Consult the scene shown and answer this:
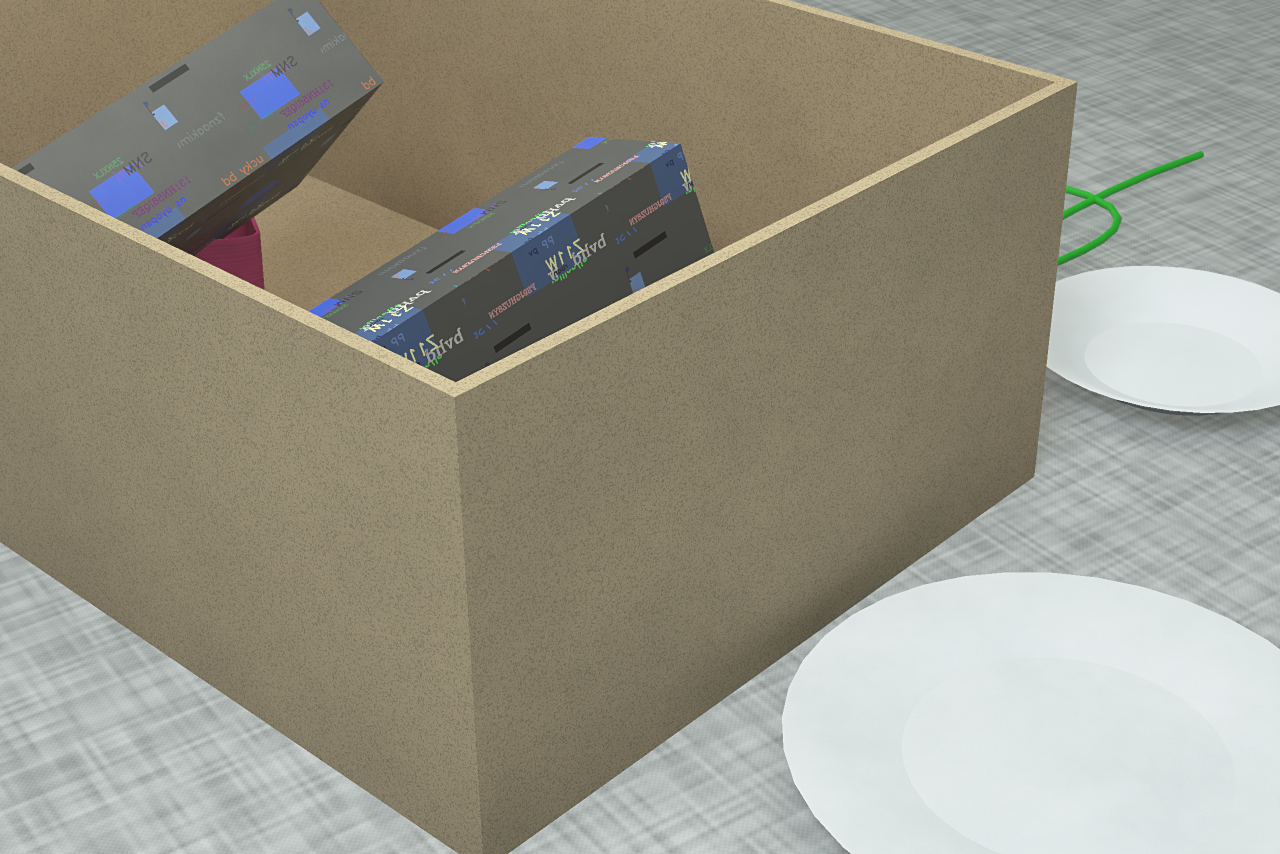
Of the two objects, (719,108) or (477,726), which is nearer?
(477,726)

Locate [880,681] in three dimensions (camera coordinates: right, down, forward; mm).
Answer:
(107, 113, 902)

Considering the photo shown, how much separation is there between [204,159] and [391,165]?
0.363 metres

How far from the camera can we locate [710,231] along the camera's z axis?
3.777 feet

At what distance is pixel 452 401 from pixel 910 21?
3.484 ft

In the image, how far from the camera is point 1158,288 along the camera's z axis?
1219mm

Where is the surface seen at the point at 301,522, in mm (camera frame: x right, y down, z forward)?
(-135, 38, 806)

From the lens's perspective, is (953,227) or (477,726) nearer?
(477,726)

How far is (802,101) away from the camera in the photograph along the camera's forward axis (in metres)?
1.066

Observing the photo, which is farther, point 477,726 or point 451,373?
point 451,373

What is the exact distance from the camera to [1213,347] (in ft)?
3.865

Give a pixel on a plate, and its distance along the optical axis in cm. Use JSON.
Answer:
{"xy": [1168, 339], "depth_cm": 118.7}

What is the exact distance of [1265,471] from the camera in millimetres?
1069

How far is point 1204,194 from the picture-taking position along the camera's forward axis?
137.2 centimetres

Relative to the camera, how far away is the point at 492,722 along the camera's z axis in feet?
2.571

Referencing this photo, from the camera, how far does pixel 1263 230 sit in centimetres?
132.3

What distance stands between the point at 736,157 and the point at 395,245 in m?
0.286

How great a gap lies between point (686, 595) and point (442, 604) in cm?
13.5
